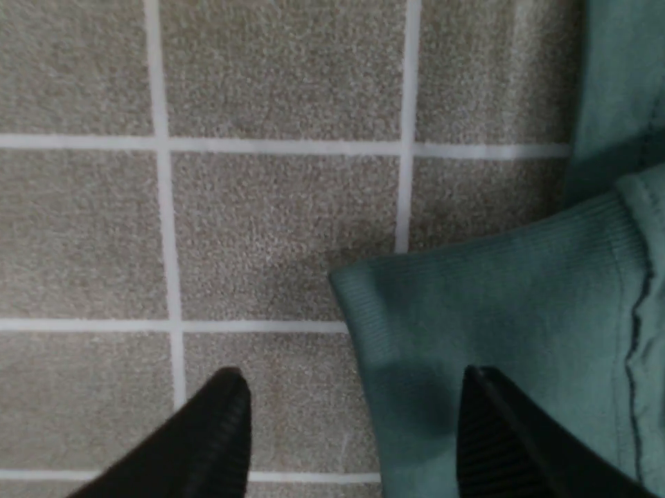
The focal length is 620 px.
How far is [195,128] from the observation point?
0.404 ft

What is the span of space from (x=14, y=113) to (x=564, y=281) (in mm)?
111

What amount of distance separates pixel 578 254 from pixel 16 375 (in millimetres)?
121

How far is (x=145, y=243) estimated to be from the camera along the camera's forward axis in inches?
5.12

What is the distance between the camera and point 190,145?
0.407 ft

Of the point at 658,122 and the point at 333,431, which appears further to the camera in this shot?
the point at 333,431

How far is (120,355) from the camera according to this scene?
13.8cm

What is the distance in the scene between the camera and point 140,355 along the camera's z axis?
0.138m

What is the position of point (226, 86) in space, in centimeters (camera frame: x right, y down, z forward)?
(-2.0, -3.1, 12.1)

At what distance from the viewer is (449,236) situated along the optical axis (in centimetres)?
12.9

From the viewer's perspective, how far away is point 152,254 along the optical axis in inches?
5.15

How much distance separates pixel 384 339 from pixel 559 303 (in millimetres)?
35

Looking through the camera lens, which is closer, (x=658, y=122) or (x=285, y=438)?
(x=658, y=122)

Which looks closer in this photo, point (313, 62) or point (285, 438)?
point (313, 62)

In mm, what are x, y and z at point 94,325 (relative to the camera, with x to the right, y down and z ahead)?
(-51, 16, 136)

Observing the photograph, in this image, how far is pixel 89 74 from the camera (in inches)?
4.76

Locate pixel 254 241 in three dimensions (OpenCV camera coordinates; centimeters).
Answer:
(-1.6, -0.2, 13.0)

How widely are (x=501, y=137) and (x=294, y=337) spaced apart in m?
0.060

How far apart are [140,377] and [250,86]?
0.068 meters

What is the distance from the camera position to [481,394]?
10.3cm
